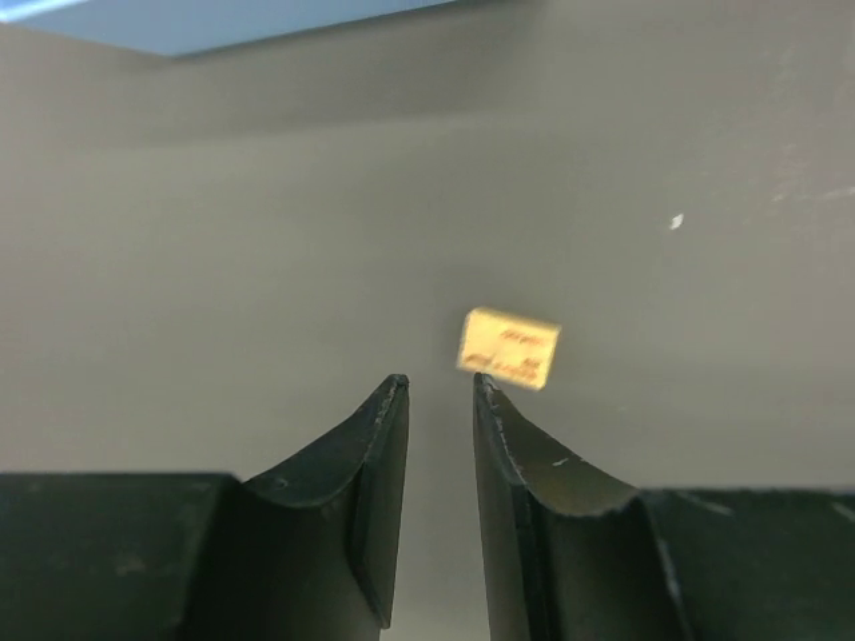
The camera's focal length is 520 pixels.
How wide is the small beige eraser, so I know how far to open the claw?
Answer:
It measures about 33 mm.
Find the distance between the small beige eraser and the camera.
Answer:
The depth is 188 mm.
